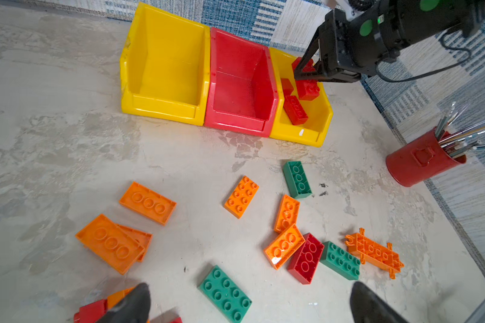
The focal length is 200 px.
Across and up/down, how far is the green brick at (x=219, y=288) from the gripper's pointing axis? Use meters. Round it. Left 0.03 m / down 0.14 m
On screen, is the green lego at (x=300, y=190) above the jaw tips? Yes
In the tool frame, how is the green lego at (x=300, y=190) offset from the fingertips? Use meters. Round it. Right 0.09 m / down 0.10 m / forward 0.25 m
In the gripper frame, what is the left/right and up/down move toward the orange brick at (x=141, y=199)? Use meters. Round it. Left 0.14 m / down 0.06 m
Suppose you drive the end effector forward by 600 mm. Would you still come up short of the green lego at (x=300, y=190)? No
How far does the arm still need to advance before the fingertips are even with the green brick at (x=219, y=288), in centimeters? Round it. 10 cm
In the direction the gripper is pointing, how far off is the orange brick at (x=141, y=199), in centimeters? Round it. 17 cm
